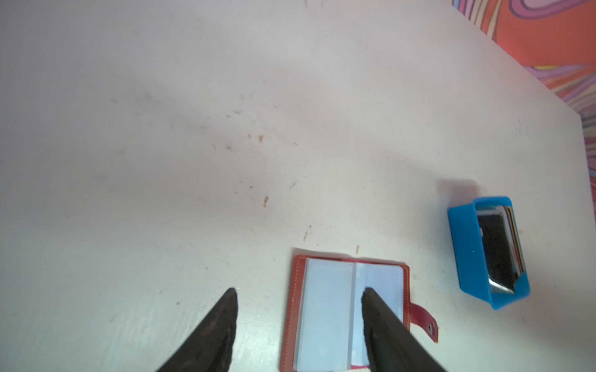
> Could you work out the 3D offset from the gripper's fingertips to the cards? Three numbers please, in mm, along the camera axes: x right, y down, z forward.
[267, 28, 186]
